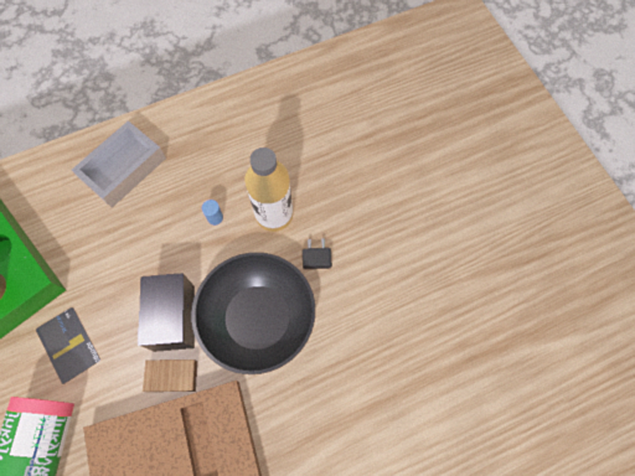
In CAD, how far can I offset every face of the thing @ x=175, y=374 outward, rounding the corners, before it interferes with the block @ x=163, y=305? 1.2 cm
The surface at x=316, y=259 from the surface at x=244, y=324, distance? 12.7 cm
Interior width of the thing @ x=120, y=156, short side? 5.1 cm
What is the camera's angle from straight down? 20 deg
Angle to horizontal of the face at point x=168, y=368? 0 deg
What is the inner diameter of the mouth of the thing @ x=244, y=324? 14.6 cm
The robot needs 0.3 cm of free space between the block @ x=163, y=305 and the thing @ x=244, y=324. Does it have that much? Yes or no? yes
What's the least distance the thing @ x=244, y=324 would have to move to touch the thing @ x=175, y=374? 2.1 cm
